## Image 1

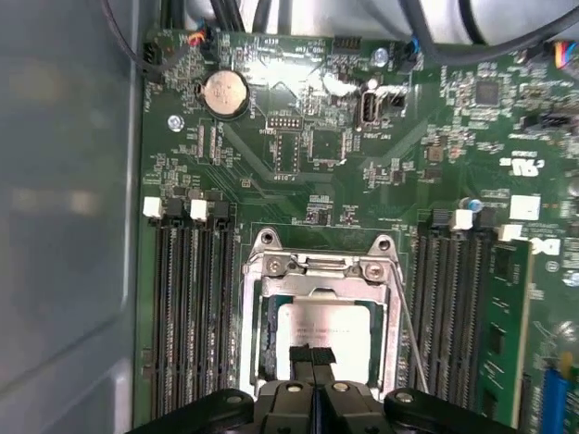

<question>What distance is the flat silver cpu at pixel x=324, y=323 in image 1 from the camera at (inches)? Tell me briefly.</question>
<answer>Somewhere near 6.8 in.</answer>
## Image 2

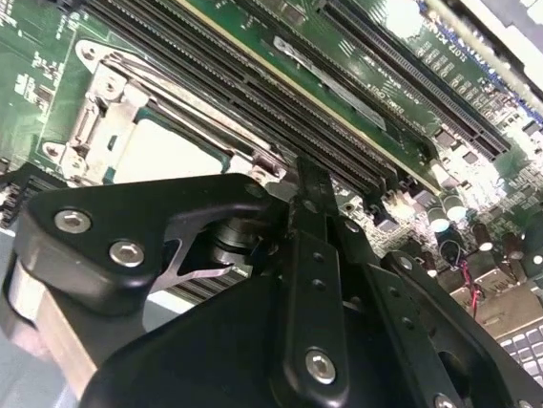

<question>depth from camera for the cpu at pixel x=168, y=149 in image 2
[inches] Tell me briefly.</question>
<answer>Maybe 6.3 in.</answer>
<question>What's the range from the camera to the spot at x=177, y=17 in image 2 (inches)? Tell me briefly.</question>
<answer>Around 5.2 in.</answer>
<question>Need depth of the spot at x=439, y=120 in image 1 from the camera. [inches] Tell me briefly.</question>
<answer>About 6.9 in.</answer>
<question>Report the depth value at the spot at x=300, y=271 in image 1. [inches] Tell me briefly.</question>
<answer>Its depth is about 6.9 in.</answer>
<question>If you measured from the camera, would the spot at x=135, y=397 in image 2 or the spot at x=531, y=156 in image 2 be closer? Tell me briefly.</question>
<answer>The spot at x=135, y=397 in image 2 is nearer.</answer>
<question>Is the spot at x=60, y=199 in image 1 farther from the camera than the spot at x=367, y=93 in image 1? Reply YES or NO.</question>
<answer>NO</answer>
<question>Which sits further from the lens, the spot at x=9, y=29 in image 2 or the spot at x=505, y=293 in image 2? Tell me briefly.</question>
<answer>My answer is the spot at x=505, y=293 in image 2.</answer>
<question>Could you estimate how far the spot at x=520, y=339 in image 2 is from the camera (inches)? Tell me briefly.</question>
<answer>6.5 in, roughly.</answer>
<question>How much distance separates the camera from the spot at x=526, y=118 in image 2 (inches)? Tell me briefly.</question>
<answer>Its depth is about 5.6 in.</answer>
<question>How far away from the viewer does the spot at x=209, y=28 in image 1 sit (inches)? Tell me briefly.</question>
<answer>6.3 in.</answer>
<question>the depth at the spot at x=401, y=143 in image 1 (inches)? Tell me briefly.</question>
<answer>Its depth is about 7.0 in.</answer>
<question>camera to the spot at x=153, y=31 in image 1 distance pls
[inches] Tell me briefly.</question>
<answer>6.9 in from the camera.</answer>
